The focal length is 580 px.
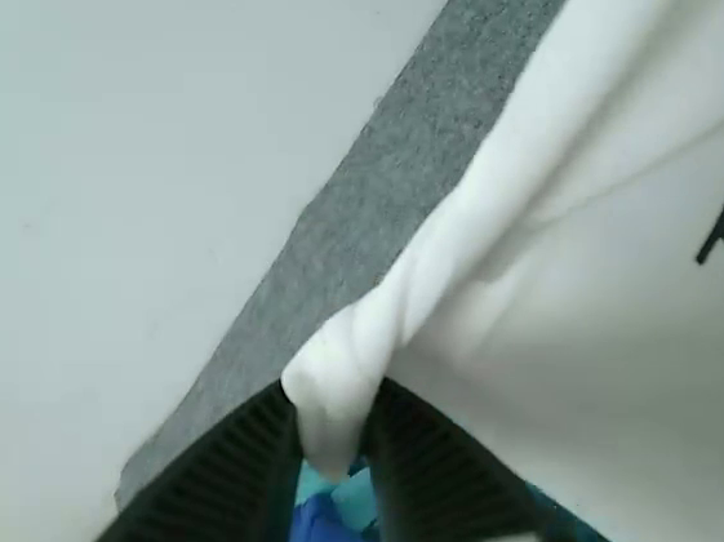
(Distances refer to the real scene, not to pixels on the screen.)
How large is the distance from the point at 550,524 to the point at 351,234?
36.6cm

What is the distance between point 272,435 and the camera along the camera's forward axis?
106 millimetres

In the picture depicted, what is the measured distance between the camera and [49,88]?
361 millimetres

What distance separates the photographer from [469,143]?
0.37 m

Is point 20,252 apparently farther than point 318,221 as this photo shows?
No

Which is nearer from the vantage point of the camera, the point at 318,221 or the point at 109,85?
the point at 109,85

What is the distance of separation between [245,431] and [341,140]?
38.5cm

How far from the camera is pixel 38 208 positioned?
0.40 meters

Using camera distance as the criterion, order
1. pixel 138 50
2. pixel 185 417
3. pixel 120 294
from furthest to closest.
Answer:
pixel 185 417 → pixel 120 294 → pixel 138 50

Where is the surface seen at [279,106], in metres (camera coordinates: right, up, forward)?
(-0.061, 0.121, 0.433)

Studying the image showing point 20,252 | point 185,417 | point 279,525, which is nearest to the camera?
point 279,525

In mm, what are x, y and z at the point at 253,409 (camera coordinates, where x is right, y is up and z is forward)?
(-21, -27, 111)

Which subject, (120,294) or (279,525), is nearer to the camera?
(279,525)

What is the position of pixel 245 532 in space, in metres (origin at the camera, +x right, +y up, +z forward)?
(-0.017, -0.038, 0.084)

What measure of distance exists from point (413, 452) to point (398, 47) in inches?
15.51

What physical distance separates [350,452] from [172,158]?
348mm

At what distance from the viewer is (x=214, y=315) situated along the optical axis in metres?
0.52

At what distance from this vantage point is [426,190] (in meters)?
0.39

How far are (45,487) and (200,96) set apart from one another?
1.346 ft

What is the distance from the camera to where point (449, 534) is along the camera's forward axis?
0.08 metres

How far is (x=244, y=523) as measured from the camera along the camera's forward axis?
86 millimetres

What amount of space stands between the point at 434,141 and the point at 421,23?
103mm

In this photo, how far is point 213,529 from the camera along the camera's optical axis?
0.08 metres
